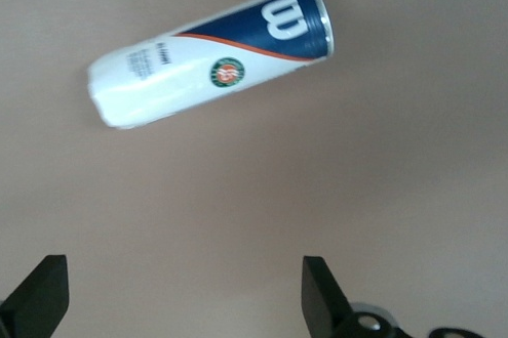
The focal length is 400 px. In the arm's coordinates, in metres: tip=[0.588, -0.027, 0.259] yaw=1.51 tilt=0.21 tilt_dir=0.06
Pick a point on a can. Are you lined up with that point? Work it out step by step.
Can: at (210, 58)
Spot straight below the gripper: (193, 115)
Offset right in the picture ≈ 0.017 m
Offset up in the picture ≈ 0.067 m
Picture right, in the arm's axes = (cos(yaw), sin(yaw)) = (cos(1.51), sin(1.51)) = (0.061, 0.998)
Picture up, in the arm's axes = (-sin(yaw), cos(yaw)) = (-0.998, 0.061)
Move = offset right × picture right + offset up × picture up = 0.017 × (0.061, 0.998) + 0.067 × (-0.998, 0.061) = (-0.066, 0.021) m
Goal = tip + move = (0.588, -0.027) + (-0.066, 0.021) = (0.522, -0.006) m
Distance to move = √((-0.066)² + 0.021²) = 0.069 m
Lined up (within 0.02 m)? 0.069 ≥ 0.02, so no
